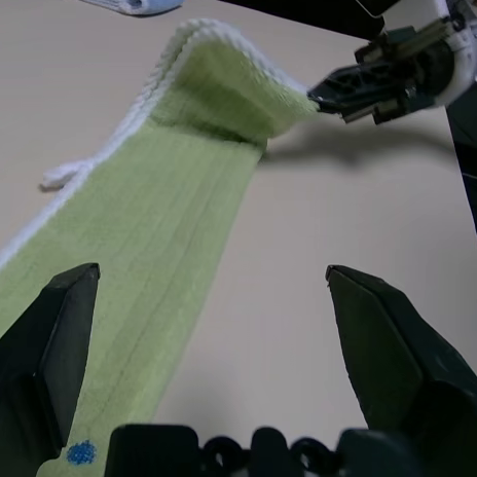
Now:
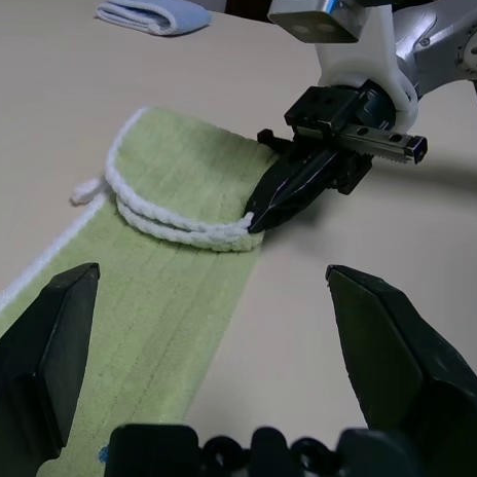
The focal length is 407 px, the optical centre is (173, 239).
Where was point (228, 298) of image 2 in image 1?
[200, 291]
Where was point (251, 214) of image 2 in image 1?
moved
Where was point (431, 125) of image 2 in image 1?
hidden
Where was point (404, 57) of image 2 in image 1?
moved
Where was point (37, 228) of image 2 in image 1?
[2, 217]
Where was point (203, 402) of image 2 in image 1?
[173, 396]
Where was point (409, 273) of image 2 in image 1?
[374, 266]
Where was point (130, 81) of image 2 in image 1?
[100, 63]
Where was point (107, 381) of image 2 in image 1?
hidden
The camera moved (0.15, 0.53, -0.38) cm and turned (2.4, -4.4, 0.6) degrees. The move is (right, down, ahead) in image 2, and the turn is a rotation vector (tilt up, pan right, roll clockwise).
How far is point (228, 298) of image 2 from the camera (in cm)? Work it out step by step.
In image 1: (200, 291)
Lens distortion: small
Corrected for the turn = (200, 291) rotated by (-2.4, 4.4, -0.6) degrees = (233, 308)
Shift in y = 308 - 298 = 10 px
Pixels from centre = 308 - 239 = 69 px
Depth = (focal length * move down - pixels from centre * move ahead) / shift = (407 * 0.53 - 69 * (-0.38)) / 10 = (215.71 - (-26.22)) / 10 = 241.93 / 10 = 24.2 cm
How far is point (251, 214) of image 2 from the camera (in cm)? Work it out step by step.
In image 1: it moved, so can't triangulate
Depth by eye: about 26.2 cm
